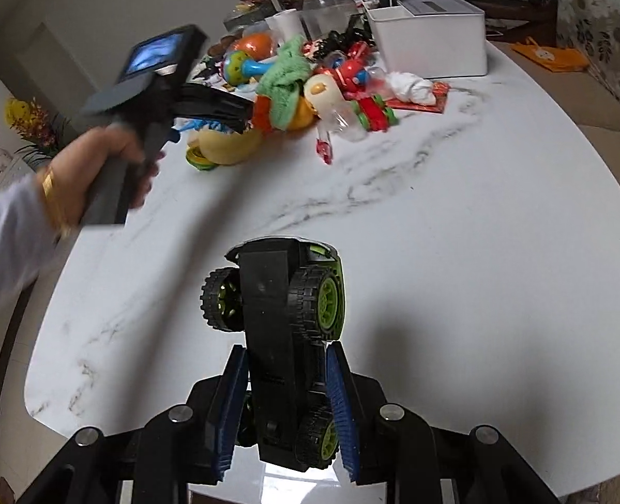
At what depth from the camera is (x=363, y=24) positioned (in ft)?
1.485

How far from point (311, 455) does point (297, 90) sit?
1.252 feet

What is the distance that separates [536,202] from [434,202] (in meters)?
0.103

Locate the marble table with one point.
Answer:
[466, 239]

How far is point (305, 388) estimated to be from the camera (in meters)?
0.108

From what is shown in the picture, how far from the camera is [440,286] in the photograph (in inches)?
8.86

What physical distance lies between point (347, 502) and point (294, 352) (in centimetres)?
13.9

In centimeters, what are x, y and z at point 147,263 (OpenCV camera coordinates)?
(-19.5, 1.1, 34.7)

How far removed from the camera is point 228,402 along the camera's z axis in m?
0.077

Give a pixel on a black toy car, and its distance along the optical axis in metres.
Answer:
(280, 327), 0.106 metres

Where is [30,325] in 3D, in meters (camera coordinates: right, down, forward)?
(-2.051, 0.497, 1.615)

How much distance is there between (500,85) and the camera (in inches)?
13.95

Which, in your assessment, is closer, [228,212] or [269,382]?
[269,382]

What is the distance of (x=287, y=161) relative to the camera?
37.0 cm

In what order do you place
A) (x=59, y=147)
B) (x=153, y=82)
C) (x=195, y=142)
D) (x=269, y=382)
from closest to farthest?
1. (x=269, y=382)
2. (x=153, y=82)
3. (x=195, y=142)
4. (x=59, y=147)

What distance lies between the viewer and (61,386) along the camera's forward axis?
282mm

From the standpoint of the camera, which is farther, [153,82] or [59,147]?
[59,147]

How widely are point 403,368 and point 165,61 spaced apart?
314 millimetres

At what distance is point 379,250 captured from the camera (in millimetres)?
259
